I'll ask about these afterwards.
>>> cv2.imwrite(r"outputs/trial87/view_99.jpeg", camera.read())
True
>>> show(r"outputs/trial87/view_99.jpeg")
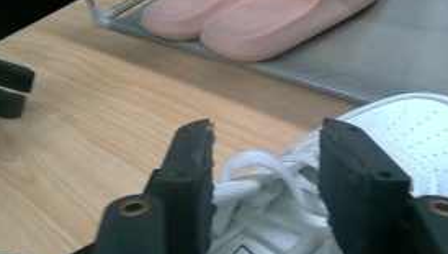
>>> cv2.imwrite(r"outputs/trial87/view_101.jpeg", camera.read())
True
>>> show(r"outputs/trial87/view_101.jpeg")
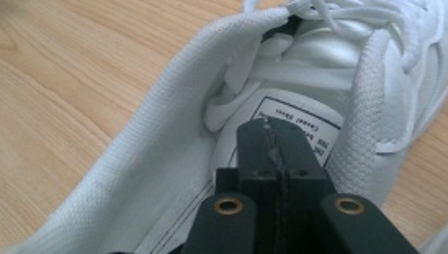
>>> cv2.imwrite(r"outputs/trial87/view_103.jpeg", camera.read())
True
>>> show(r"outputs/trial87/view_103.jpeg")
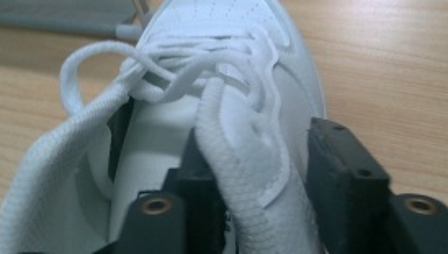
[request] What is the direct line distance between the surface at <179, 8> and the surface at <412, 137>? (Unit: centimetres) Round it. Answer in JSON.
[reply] {"answer_cm": 14}
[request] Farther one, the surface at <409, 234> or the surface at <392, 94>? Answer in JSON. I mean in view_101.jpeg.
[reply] {"answer": "surface at <409, 234>"}
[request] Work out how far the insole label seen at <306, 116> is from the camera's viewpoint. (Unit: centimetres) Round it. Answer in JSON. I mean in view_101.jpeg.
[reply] {"answer_cm": 14}
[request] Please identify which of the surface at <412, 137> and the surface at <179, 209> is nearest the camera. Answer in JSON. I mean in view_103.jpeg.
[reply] {"answer": "surface at <179, 209>"}
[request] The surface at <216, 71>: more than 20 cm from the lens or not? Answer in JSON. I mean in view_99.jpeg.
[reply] {"answer": true}
